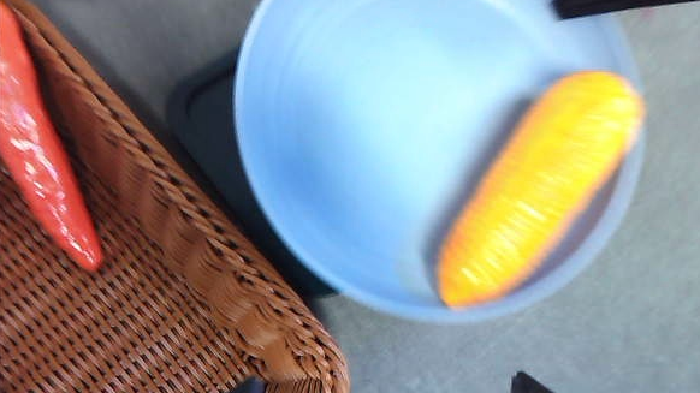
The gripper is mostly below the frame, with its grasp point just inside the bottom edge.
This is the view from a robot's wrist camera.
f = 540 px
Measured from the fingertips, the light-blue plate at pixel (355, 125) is 217 mm away.
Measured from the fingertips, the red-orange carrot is 259 mm away.
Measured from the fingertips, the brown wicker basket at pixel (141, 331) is 237 mm away.
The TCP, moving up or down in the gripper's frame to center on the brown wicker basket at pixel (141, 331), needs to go 77 mm down.
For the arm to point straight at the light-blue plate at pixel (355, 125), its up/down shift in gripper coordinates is 33 mm up.
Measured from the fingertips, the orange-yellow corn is 183 mm away.
